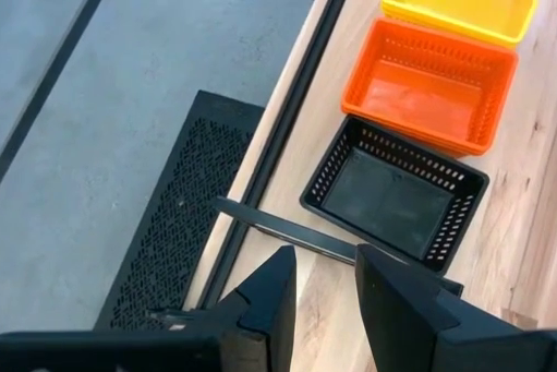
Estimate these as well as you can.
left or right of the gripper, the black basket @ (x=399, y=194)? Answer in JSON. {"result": "right"}
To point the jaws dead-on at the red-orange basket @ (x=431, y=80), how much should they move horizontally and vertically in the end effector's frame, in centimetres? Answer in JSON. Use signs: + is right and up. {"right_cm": 15.6, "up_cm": 4.6}
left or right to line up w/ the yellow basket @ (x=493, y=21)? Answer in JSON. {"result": "right"}
